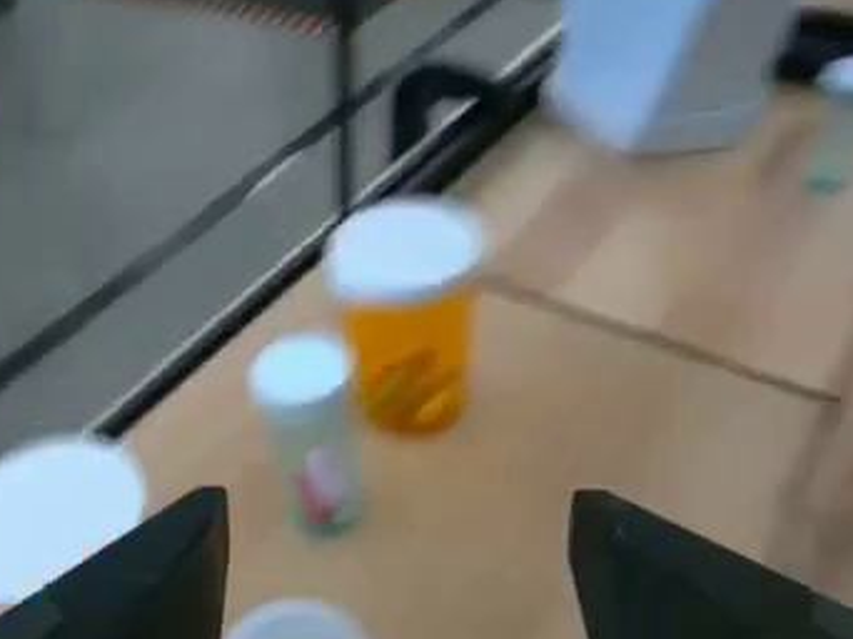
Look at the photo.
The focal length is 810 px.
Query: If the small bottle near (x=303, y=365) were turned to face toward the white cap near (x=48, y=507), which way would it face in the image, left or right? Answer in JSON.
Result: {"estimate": "left"}
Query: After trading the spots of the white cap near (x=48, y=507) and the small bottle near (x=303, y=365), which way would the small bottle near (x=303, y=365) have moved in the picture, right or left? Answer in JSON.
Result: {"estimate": "left"}
